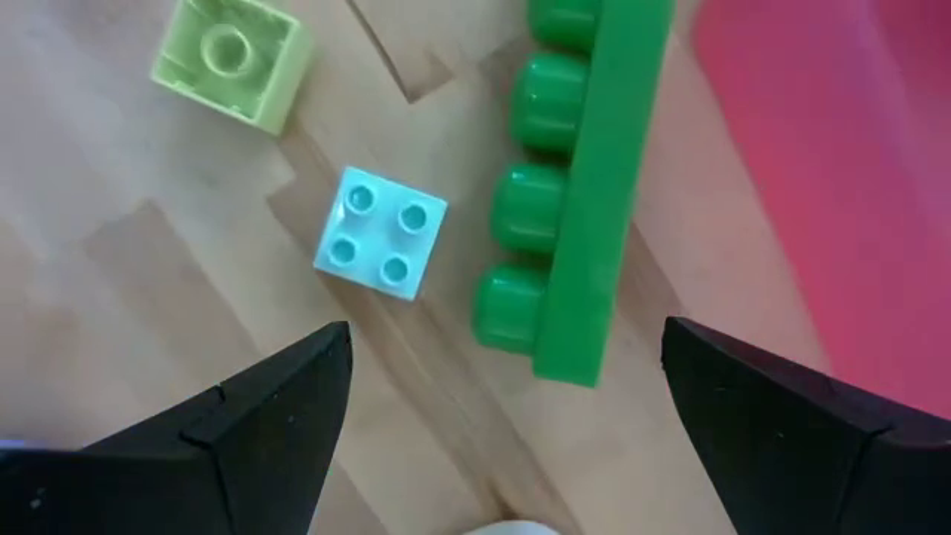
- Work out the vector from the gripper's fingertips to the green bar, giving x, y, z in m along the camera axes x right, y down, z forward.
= [0.017, -0.042, 0.025]
